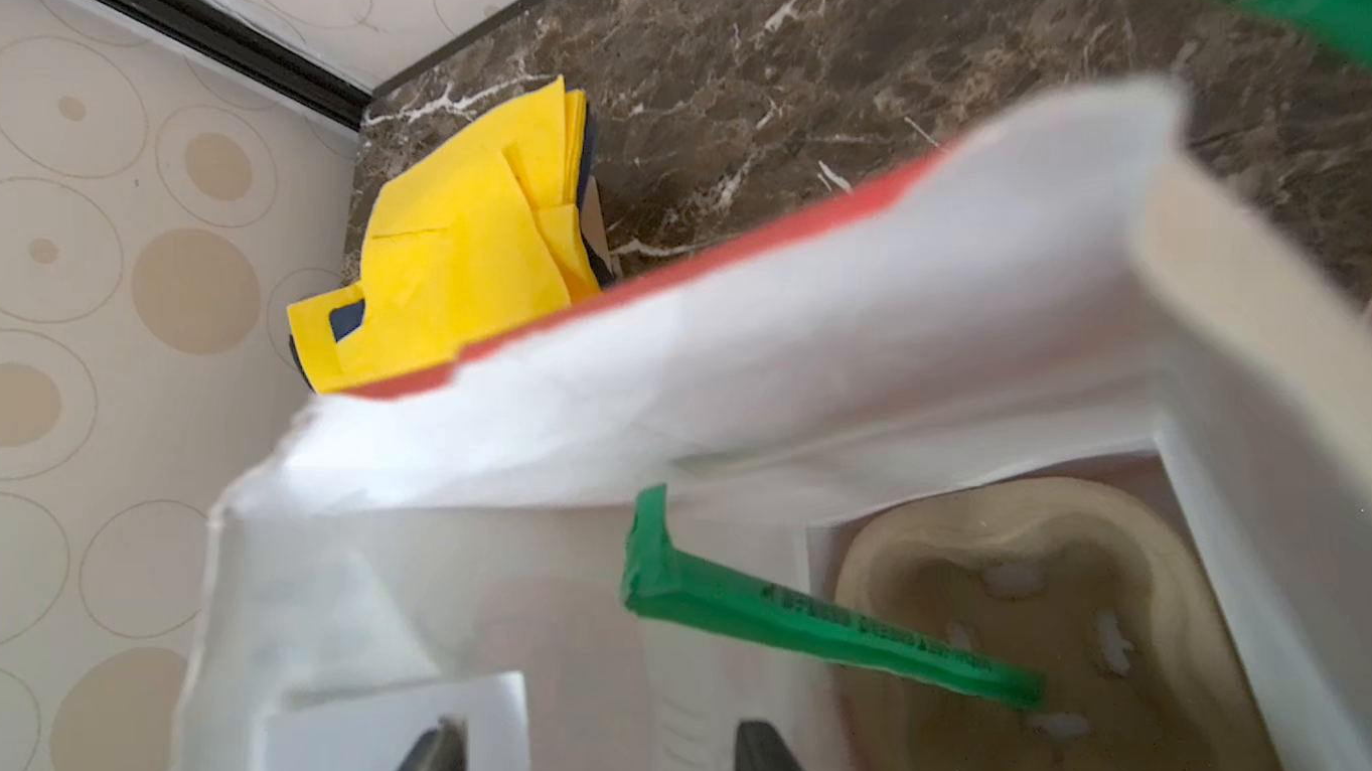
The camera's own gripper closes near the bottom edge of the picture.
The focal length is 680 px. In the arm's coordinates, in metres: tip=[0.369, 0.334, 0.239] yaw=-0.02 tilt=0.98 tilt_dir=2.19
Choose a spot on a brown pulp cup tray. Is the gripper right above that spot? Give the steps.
Brown pulp cup tray: at (1065, 668)
Spot straight below the gripper: (977, 655)
Gap right in the image ≈ 0.026 m
Gap up in the image ≈ -0.002 m
Image right, in the arm's axes = (cos(yaw), sin(yaw)) = (cos(-0.02), sin(-0.02)) = (1.000, -0.020)
Image up, in the arm's axes = (-sin(yaw), cos(yaw)) = (0.020, 1.000)
Move = gap right · image right + gap up · image up = 0.026 · (1.000, -0.020) + (-0.002) · (0.020, 1.000) = (0.026, -0.003) m
New position = tip + move = (0.369, 0.334) + (0.026, -0.003) = (0.395, 0.331) m
Distance to move = √(0.026² + (-0.003)²) = 0.026 m
Lined up (within 0.02 m)? 0.026 ≥ 0.02, so no
